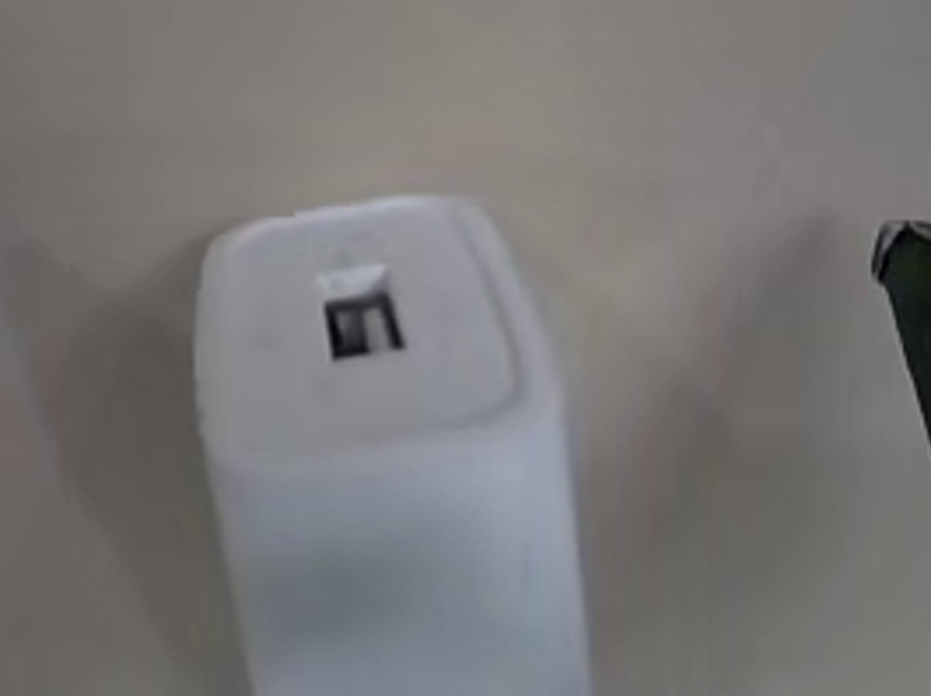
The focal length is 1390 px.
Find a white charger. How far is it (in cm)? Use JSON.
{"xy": [383, 407], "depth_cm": 8.6}
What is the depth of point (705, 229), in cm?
11.1
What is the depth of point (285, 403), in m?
0.087
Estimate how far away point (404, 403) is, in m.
0.086
